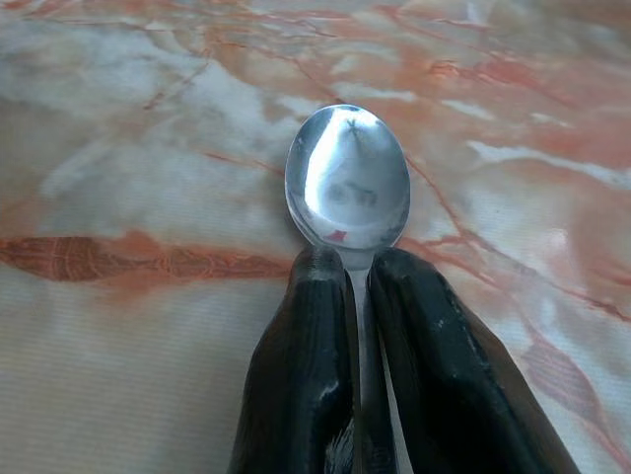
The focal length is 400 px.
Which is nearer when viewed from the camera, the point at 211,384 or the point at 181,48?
the point at 211,384

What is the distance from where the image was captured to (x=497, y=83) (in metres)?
0.178

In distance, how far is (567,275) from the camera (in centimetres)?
11.4

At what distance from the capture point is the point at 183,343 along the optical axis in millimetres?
94

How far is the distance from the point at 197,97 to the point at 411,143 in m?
0.085

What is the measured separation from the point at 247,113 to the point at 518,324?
11.3cm

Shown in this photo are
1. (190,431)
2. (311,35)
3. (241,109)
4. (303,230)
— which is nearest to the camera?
(190,431)

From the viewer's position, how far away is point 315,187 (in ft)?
0.429

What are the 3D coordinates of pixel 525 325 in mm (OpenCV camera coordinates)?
(53, 23, 101)

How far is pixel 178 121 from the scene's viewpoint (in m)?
0.145

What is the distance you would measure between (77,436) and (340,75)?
0.507 feet

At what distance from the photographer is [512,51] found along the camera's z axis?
0.199m

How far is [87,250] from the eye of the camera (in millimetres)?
110

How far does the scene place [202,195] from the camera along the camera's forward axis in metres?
0.124

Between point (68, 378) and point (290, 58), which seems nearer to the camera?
point (68, 378)

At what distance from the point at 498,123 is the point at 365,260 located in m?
0.085

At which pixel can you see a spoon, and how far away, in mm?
(348, 177), 130 mm

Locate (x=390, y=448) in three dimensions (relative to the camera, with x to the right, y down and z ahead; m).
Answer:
(0.014, 0.040, 0.075)
